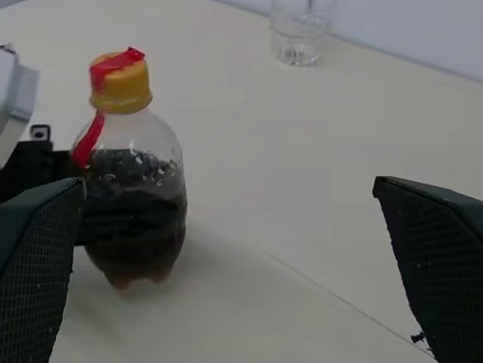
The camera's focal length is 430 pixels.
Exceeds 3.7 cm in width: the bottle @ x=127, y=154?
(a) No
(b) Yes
b
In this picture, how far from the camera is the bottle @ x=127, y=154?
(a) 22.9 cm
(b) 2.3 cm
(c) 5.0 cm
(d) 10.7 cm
a
